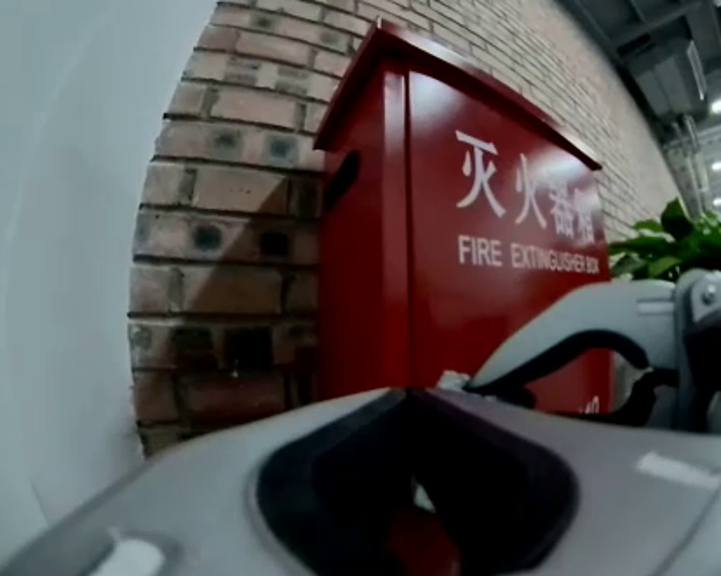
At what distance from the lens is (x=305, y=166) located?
31.8cm

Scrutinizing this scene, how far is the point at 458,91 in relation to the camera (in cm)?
16.0

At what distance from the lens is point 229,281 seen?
0.936ft

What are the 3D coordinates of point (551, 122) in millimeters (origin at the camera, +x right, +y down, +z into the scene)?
(196, -172, 199)

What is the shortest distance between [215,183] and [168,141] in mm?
84

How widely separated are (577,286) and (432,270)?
184 millimetres

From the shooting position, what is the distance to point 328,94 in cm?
32.8

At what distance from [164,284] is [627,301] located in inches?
14.65

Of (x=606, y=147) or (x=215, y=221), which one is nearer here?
(x=215, y=221)

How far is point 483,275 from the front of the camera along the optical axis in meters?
0.16

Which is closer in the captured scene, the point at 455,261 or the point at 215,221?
the point at 455,261

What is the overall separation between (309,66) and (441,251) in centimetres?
37.7

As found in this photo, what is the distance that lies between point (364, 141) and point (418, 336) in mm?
134

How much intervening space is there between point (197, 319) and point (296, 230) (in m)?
0.15

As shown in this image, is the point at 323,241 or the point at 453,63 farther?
the point at 323,241

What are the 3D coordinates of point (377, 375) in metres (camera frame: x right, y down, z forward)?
(0.008, 0.047, 0.140)

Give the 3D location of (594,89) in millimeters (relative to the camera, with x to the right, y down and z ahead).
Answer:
(1222, -1045, 829)

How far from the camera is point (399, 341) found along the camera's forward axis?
0.13m

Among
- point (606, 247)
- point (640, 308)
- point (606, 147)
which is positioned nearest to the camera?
point (640, 308)

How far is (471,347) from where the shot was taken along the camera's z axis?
151 millimetres

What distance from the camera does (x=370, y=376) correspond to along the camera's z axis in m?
0.15

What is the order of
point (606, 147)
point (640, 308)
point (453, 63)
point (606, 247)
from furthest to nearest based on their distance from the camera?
point (606, 147), point (606, 247), point (453, 63), point (640, 308)

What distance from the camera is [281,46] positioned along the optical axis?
0.987 ft
